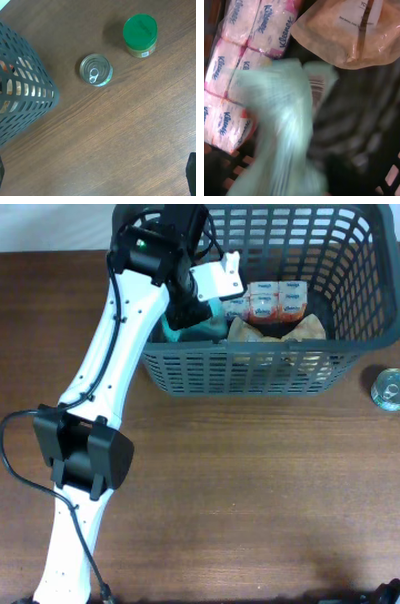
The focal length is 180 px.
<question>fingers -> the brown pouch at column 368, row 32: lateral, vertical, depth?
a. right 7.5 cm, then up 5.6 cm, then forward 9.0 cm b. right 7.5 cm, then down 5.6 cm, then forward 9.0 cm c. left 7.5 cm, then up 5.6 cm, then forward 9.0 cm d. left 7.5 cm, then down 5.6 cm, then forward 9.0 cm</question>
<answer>a</answer>
